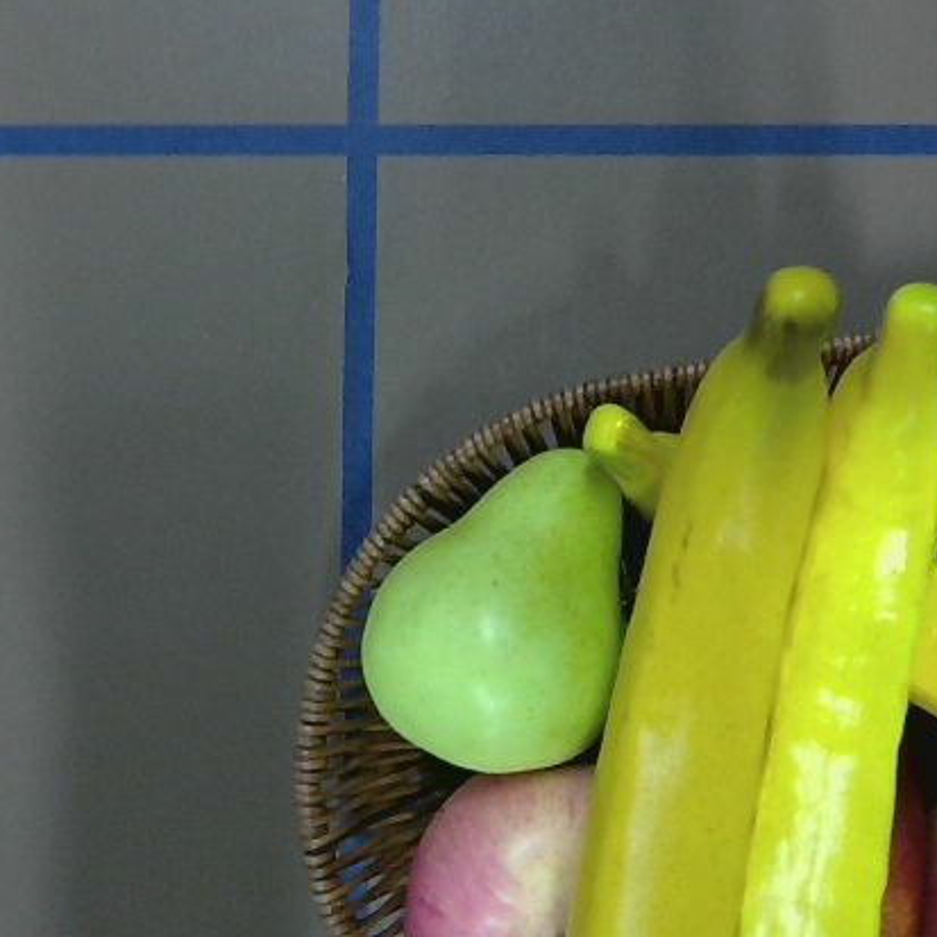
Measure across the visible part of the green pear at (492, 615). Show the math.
Physical size: about 7.4 cm
Opposite edges: (492, 488), (492, 772)
Size in the image = 772 - 488 = 284 px
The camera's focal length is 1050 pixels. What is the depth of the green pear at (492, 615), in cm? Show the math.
Distance from the camera = focal length * physical size / size in the image = 1050 * 7.4 / 284 = 27.4 cm
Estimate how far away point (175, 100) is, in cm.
34.3
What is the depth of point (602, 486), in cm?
29.2
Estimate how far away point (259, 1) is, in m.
0.343
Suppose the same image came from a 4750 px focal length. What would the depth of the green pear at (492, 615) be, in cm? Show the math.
Distance from the camera = focal length * physical size / size in the image = 4750 * 7.4 / 284 = 123.8 cm
